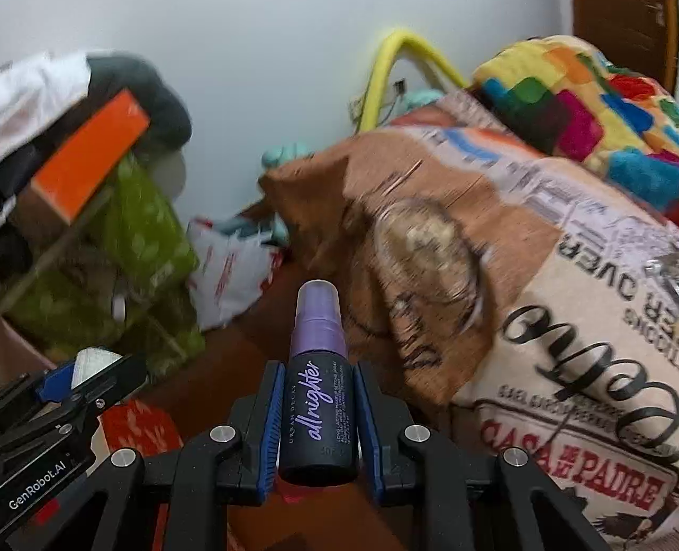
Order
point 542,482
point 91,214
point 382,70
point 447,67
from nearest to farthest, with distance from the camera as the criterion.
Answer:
point 542,482
point 91,214
point 382,70
point 447,67

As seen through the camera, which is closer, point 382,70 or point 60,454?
point 60,454

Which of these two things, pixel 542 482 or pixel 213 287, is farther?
pixel 213 287

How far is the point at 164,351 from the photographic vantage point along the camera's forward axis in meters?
0.80

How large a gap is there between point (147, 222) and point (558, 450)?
0.71m

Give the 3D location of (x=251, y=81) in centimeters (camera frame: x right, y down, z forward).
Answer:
(-27.2, -63.5, 89.8)

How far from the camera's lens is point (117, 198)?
0.46 meters

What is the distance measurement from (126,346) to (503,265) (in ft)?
2.81

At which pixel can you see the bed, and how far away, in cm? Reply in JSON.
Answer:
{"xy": [588, 365], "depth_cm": 24.7}

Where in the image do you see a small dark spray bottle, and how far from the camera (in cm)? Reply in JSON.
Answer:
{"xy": [318, 407], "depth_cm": 9.3}

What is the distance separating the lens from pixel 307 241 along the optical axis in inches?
20.77

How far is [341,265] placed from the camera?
0.46m

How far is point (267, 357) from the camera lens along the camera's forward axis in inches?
33.76

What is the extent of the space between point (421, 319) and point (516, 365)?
12.4 cm

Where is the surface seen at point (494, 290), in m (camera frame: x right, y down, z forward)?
(0.167, 0.014, 0.323)

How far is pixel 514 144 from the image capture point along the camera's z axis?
486 millimetres

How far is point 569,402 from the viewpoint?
260 mm

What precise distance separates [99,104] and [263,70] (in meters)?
0.61

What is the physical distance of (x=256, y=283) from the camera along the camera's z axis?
96.3 cm
